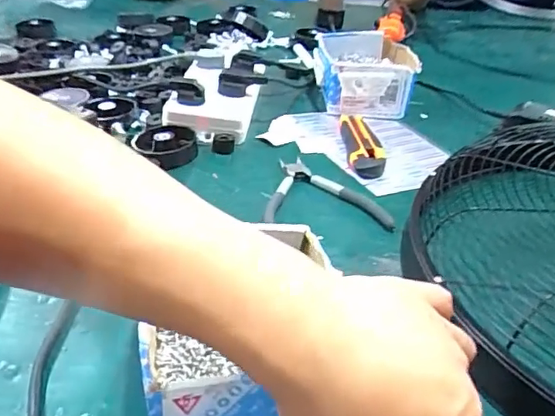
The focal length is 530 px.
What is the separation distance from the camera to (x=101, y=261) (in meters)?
0.179

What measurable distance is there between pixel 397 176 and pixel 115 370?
365 millimetres

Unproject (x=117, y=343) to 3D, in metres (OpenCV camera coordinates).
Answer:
(-0.107, 0.090, 0.352)

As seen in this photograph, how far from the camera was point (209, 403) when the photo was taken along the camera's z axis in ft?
0.809

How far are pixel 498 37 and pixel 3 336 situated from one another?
3.194 feet

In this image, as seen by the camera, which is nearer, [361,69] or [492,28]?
[361,69]

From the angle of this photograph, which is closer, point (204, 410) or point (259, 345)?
point (259, 345)

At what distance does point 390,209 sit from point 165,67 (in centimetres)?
40.5

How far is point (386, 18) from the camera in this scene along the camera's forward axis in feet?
3.104

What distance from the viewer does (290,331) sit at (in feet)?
0.598

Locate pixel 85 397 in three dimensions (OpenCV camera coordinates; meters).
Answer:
(-0.114, 0.112, 0.314)

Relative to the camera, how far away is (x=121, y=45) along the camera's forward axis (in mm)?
846

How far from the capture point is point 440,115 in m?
0.724

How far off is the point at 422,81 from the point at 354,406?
67.9 centimetres

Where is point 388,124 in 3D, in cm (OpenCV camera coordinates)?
(14.4, -10.9, 68.6)

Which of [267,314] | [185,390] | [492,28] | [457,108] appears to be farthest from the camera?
[492,28]

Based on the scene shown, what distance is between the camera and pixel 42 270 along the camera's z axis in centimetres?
19.0

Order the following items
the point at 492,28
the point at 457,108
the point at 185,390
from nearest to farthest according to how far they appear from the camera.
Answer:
the point at 185,390 < the point at 457,108 < the point at 492,28

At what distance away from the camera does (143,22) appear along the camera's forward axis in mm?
932

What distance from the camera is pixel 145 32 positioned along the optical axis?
892 millimetres

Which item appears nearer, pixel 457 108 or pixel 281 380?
pixel 281 380

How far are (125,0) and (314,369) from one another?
3.769 ft
